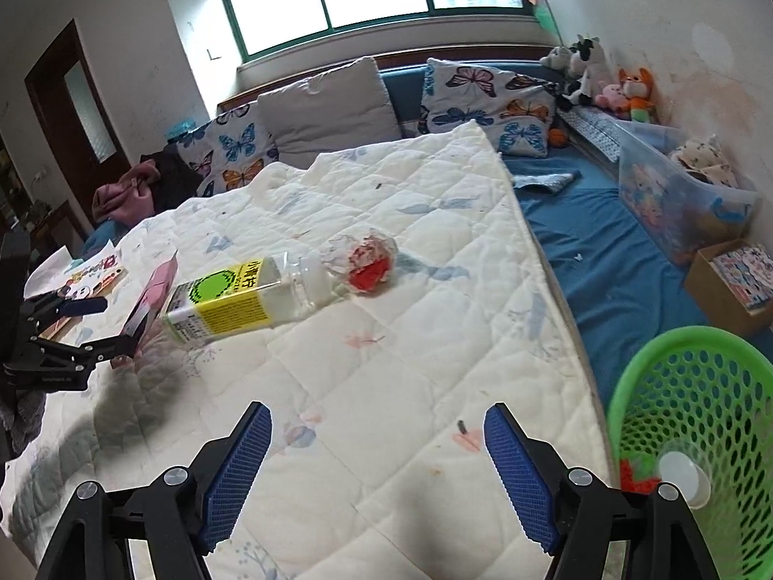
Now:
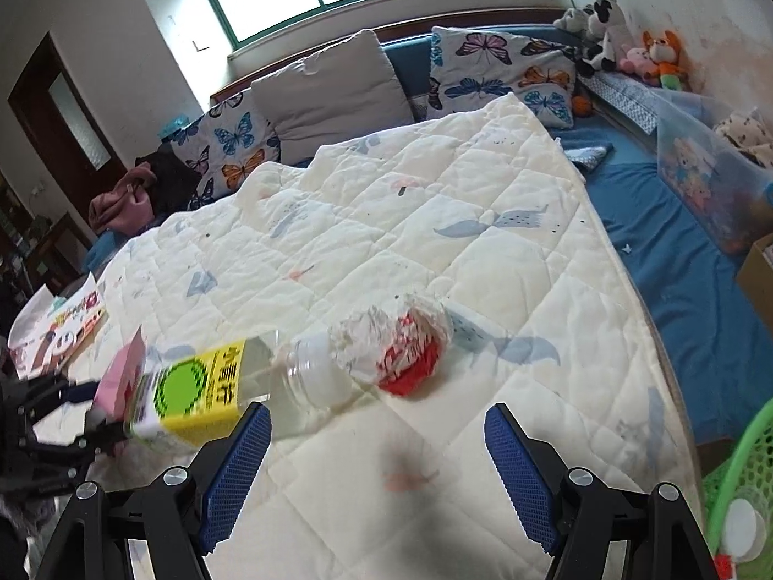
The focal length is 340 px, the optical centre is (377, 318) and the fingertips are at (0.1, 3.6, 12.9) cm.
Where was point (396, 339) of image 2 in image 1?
[361, 245]
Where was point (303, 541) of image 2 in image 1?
[287, 385]
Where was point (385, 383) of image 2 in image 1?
[353, 276]
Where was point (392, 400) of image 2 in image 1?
[357, 298]
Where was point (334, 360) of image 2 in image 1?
[322, 261]
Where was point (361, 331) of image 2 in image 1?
[340, 244]
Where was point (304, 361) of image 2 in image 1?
[303, 268]
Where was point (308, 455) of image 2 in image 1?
[297, 333]
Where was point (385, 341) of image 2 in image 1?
[354, 247]
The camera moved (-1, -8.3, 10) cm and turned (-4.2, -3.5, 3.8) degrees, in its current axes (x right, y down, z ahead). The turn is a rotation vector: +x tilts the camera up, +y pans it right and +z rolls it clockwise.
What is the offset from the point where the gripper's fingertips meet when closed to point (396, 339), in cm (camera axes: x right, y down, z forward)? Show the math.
In image 1: (361, 245)
Lens distortion: small
With the camera's turn undone = (361, 245) rotated by (4.2, 3.5, -3.8) degrees = (376, 219)
Parallax in y = 219 − 339 = -120 px
Pixels from centre = 219 − 318 = -99 px
Depth = (focal length × move down − pixels from centre × move ahead) ÷ parallax = (340 × (-8.3) − (-99) × 10) ÷ (-120) = (-2822 − (-990)) ÷ (-120) = -1832 ÷ (-120) = 15.3 cm
Right of the camera = (x − centre x) × depth ÷ focal length = (396 − 377) × 15.3 ÷ 340 = 0.9 cm
Down from the camera = (y − centre y) × depth ÷ focal length = (339 − 318) × 15.3 ÷ 340 = 0.9 cm
From the fingertips = (right, down, depth) − fingertips = (0.9, 0.9, 15.3) − (0.1, 3.6, 12.9) = (0.8, -2.7, 2.4) cm
Between the fingers? no
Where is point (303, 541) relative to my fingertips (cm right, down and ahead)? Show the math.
In image 1: (287, 385)
Lens distortion: too large to triangulate
Depth ≈ 14.9 cm
Right of the camera ≈ -3.9 cm
Down from the camera ≈ 11.8 cm
From the fingertips = (right, down, depth) − fingertips = (-3.9, 11.8, 14.9) − (0.1, 3.6, 12.9) = (-4.0, 8.2, 2.0) cm
Between the fingers? no
